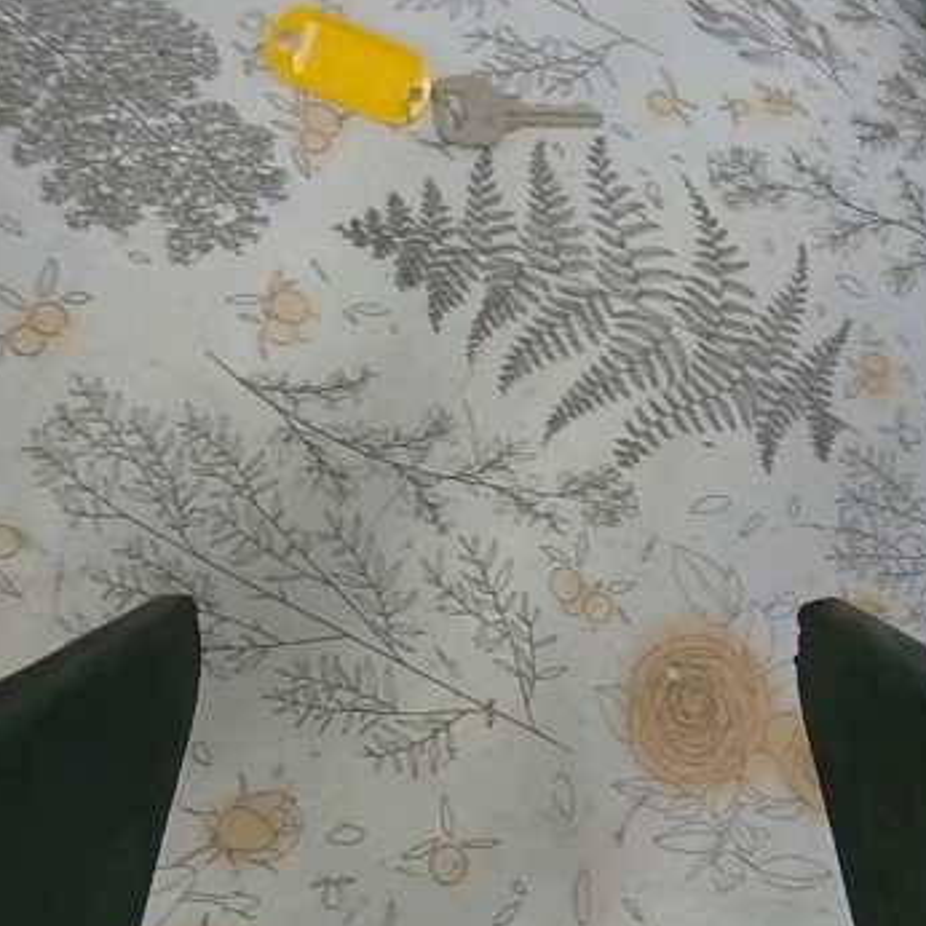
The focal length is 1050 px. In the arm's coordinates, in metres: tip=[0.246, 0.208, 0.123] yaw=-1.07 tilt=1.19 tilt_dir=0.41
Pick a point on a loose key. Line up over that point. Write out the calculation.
Loose key: at (507, 108)
Spot straight below the gripper: (399, 712)
Error right in the picture ≈ 0.025 m
Error up in the picture ≈ 0.178 m
Picture right, in the arm's axes = (cos(yaw), sin(yaw)) = (cos(-1.07), sin(-1.07)) = (0.480, -0.877)
Picture up, in the arm's axes = (-sin(yaw), cos(yaw)) = (0.877, 0.480)
Move = error right × picture right + error up × picture up = 0.025 × (0.480, -0.877) + 0.178 × (0.877, 0.480) = (0.168, 0.064) m
Goal = tip + move = (0.246, 0.208) + (0.168, 0.064) = (0.414, 0.272) m
Length of the move = √(0.168² + 0.064²) = 0.180 m
Lined up to begin with (within 0.02 m)? 0.180 ≥ 0.02, so no
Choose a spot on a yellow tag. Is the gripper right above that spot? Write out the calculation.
Yellow tag: at (346, 62)
Spot straight below the gripper: (399, 712)
Error right in the picture ≈ -0.022 m
Error up in the picture ≈ 0.178 m
Picture right, in the arm's axes = (cos(yaw), sin(yaw)) = (cos(-1.07), sin(-1.07)) = (0.480, -0.877)
Picture up, in the arm's axes = (-sin(yaw), cos(yaw)) = (0.877, 0.480)
Move = error right × picture right + error up × picture up = -0.022 × (0.480, -0.877) + 0.178 × (0.877, 0.480) = (0.146, 0.105) m
Goal = tip + move = (0.246, 0.208) + (0.146, 0.105) = (0.392, 0.313) m
Length of the move = √(0.146² + 0.105²) = 0.180 m
Lined up (within 0.02 m)? 0.180 ≥ 0.02, so no
